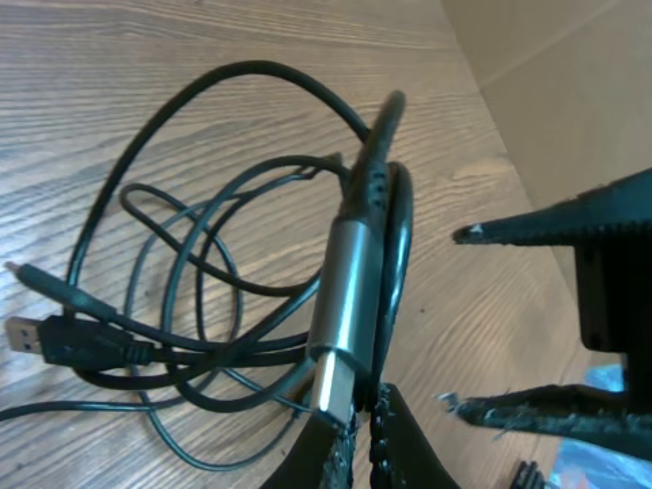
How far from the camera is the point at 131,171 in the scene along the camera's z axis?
0.321 m

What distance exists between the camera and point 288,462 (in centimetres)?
6.1

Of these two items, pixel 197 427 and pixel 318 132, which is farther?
pixel 318 132

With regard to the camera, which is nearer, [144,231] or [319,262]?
[144,231]

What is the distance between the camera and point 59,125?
0.301 meters

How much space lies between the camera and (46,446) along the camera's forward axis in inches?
9.71

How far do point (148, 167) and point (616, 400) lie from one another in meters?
0.315

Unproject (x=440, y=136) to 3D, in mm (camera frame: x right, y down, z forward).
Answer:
(172, -161, 646)

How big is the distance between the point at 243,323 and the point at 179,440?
8.9 centimetres

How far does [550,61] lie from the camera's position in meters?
0.719

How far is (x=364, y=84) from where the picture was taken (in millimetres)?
549

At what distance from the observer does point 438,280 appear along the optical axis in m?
0.530

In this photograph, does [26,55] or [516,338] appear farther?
[516,338]

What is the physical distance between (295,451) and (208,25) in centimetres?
42.7

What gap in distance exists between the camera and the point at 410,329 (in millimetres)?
470

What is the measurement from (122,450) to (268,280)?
153 millimetres

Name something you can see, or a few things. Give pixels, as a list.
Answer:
- flat USB plug (29, 334)
- silvery-grey plug (342, 299)

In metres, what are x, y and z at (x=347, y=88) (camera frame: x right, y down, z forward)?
(0.026, -0.184, 0.523)
